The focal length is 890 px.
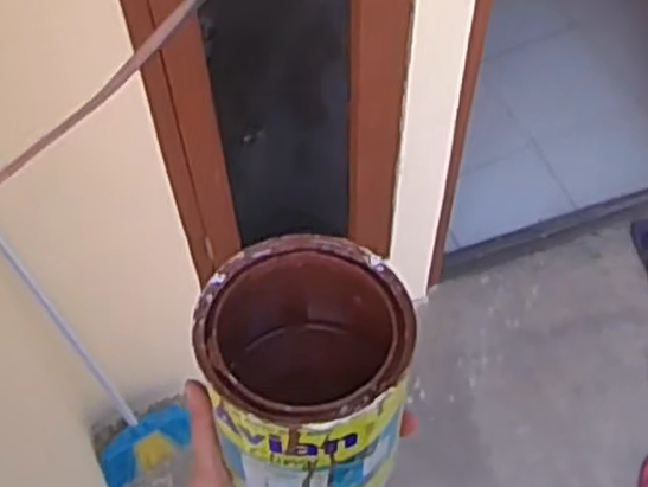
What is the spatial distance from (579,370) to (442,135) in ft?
3.013

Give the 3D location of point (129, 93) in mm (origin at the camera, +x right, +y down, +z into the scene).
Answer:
(-350, -270, 1604)

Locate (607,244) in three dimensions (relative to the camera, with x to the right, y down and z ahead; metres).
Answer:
(0.829, 0.005, 2.625)

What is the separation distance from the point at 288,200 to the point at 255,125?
0.275 m

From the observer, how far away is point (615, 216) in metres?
2.748

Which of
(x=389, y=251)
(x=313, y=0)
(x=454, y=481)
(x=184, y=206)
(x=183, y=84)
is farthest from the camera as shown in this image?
(x=313, y=0)

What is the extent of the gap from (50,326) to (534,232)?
148.1 centimetres

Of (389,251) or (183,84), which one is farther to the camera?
(389,251)

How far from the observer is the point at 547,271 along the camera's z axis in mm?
2524

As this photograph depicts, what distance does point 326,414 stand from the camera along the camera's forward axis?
393 millimetres

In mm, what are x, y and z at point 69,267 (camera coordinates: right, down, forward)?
(-490, 45, 1692)

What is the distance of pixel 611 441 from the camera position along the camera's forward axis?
7.653 ft

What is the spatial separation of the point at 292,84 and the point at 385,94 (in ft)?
3.826

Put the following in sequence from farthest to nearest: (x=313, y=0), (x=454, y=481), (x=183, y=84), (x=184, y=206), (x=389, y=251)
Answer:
(x=313, y=0), (x=454, y=481), (x=389, y=251), (x=184, y=206), (x=183, y=84)

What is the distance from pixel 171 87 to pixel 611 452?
1.543m

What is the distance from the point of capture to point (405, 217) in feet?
6.783

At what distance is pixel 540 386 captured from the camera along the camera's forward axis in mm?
2363

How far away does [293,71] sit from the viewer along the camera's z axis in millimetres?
2808

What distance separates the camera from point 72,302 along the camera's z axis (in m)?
1.731

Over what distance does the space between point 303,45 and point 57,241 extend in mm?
1327

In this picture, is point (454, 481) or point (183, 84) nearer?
point (183, 84)

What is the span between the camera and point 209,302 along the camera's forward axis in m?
0.425

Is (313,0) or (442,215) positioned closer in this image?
(442,215)
